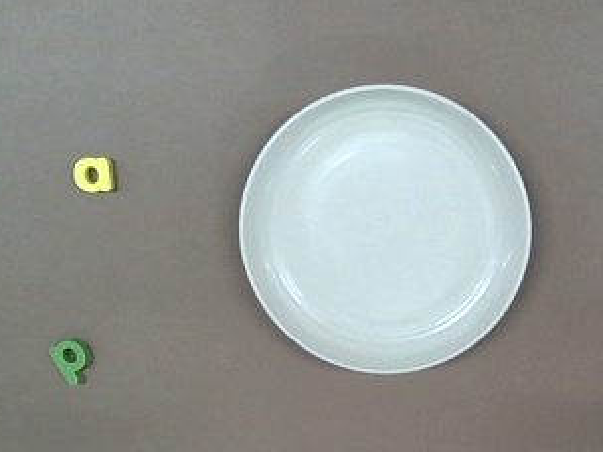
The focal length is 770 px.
The distance from the camera to the beige plate at x=382, y=227 is 21.3 inches.
In camera coordinates, pixel x=408, y=429 has a depth of 22.0 inches.
Between pixel x=594, y=439 and the beige plate at x=382, y=227, the distance is 8.8 inches.
Checking pixel x=536, y=123 against pixel x=48, y=393, the farther from the camera turns out to be pixel x=48, y=393.
The scene depth at pixel x=594, y=439 is 21.1 inches.
Pixel x=46, y=26 lies at roughly 22.2 inches from the camera.
